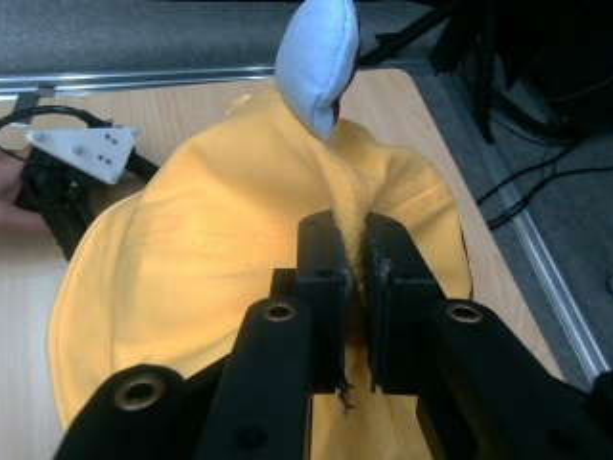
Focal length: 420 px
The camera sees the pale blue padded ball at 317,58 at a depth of 0.10 m.
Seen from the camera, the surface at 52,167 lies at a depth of 0.34 m.
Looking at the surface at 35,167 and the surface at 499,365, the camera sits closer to the surface at 499,365.
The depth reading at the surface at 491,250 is 0.52 m.
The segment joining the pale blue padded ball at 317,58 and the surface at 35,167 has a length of 0.33 m.
